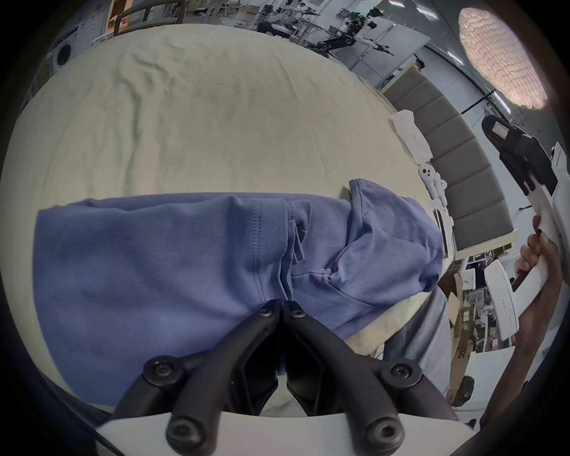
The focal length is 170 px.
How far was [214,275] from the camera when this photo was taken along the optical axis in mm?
102

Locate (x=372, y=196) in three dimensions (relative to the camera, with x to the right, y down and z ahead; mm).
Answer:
(98, -36, 172)

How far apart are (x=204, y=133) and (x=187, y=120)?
0.097 feet

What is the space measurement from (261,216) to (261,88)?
0.23 m

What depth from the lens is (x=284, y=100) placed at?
0.22 metres

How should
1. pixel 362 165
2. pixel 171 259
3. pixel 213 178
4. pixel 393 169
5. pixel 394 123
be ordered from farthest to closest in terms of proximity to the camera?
1. pixel 394 123
2. pixel 393 169
3. pixel 362 165
4. pixel 213 178
5. pixel 171 259

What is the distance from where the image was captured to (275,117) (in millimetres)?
190

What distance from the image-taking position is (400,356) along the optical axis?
217 millimetres

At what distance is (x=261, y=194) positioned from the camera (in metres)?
0.14

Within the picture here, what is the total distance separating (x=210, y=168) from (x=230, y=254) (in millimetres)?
79

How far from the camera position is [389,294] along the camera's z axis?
0.15 m

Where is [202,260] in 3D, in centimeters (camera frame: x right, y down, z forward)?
(-5.4, 2.1, 10.0)

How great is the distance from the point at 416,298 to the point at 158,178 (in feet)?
1.29

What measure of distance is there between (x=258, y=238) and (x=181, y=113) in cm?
16.4

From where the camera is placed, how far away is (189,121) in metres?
0.13

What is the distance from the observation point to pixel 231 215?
107 millimetres

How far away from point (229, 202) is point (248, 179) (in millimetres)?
46

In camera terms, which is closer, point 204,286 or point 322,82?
point 204,286

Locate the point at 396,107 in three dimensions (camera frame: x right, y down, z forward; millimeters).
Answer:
(724, -792, 748)

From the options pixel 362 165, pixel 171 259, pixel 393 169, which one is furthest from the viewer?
pixel 393 169

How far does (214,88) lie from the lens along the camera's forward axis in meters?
0.16

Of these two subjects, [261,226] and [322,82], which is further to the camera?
[322,82]

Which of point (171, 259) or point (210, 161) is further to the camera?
point (210, 161)
